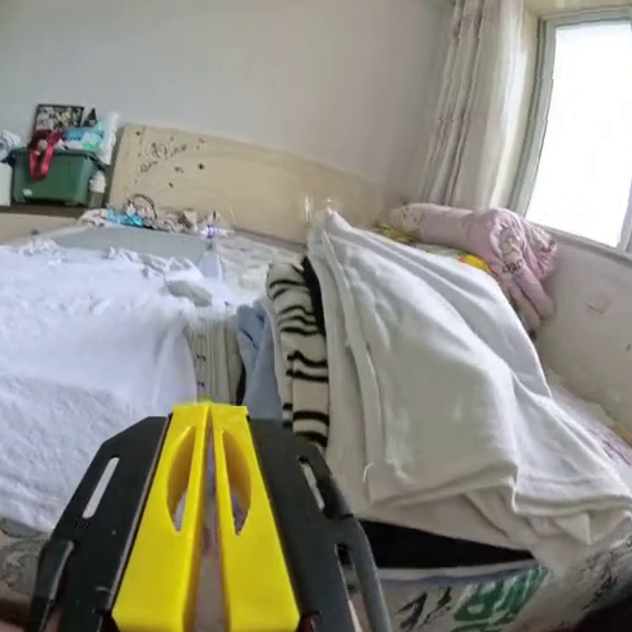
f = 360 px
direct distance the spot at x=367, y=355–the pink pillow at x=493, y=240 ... 144.4 cm.
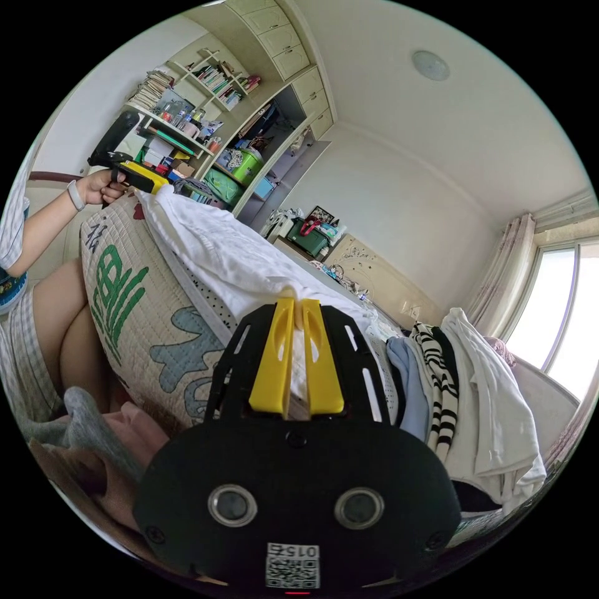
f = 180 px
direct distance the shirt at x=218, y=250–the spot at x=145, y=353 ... 15.9 cm.
